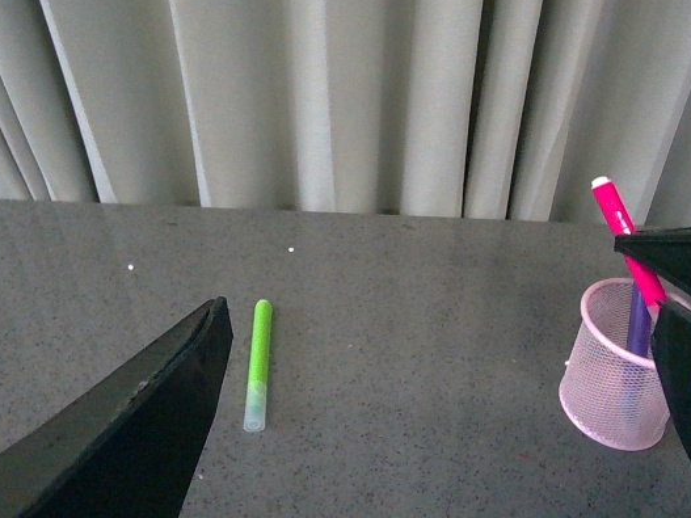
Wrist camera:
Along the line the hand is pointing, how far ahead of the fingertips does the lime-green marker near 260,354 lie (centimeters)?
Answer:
24.2
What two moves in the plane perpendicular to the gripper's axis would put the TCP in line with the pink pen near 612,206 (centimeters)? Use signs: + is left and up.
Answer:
[-13.2, -9.3]
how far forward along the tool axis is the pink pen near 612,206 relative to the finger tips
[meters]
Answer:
0.208
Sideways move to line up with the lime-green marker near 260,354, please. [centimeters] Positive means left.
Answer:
+11.7
